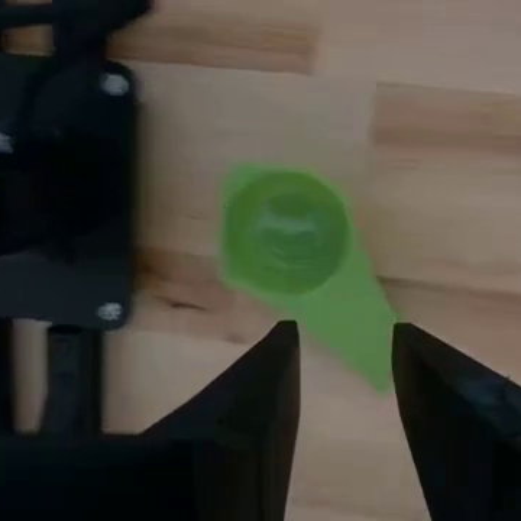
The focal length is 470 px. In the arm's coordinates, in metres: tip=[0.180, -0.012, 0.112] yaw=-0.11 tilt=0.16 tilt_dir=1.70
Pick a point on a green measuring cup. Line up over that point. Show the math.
Green measuring cup: at (293, 255)
Going straight down, the gripper lands at: (342, 263)
Offset right in the image ≈ -0.024 m
Offset up in the image ≈ 0.003 m
Image right, in the arm's axes = (cos(yaw), sin(yaw)) = (cos(-0.11), sin(-0.11)) = (0.994, -0.110)
Image up, in the arm's axes = (-sin(yaw), cos(yaw)) = (0.110, 0.994)
Move = offset right * image right + offset up * image up = -0.024 * (0.994, -0.110) + 0.003 * (0.110, 0.994) = (-0.024, 0.006) m
New position = tip + move = (0.180, -0.012) + (-0.024, 0.006) = (0.156, -0.006) m
Distance to move = sqrt((-0.024)^2 + 0.006^2) = 0.025 m
Lined up before moving (within 0.02 m)? 0.025 >= 0.02, so no
